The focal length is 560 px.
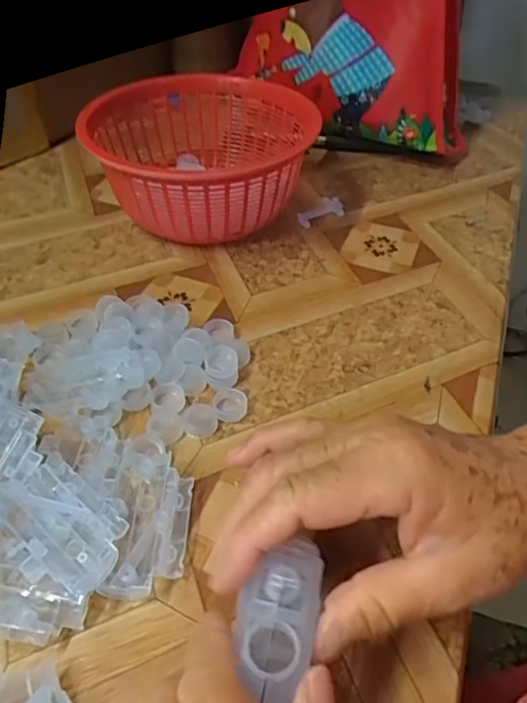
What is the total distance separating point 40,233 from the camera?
1.575ft

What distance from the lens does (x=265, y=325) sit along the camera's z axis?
397 mm

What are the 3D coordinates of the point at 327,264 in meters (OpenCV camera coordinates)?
(0.052, -0.070, 0.459)

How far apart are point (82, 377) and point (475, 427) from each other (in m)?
0.237

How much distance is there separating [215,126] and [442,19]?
0.909ft

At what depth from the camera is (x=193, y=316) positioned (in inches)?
16.11

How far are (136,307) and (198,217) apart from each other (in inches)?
3.55

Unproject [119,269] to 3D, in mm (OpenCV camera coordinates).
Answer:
(-113, -64, 444)

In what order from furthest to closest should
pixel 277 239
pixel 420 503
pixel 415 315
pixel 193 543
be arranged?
pixel 277 239 > pixel 415 315 > pixel 193 543 > pixel 420 503

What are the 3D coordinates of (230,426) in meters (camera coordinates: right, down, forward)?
(-0.019, 0.044, 0.330)

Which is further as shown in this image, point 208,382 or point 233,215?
point 233,215

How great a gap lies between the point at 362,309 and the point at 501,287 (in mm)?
114

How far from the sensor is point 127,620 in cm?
25.0

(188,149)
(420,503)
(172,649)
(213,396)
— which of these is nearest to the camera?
(420,503)

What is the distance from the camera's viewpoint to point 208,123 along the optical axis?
0.557m

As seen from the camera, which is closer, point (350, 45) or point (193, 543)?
point (193, 543)

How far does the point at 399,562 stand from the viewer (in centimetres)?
21.1

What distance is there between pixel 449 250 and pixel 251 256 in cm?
17.1

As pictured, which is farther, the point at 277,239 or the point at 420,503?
the point at 277,239

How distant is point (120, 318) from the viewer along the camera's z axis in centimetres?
37.5

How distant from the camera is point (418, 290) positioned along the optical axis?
434mm

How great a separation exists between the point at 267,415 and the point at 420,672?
0.504 feet

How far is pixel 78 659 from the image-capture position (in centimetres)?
23.8
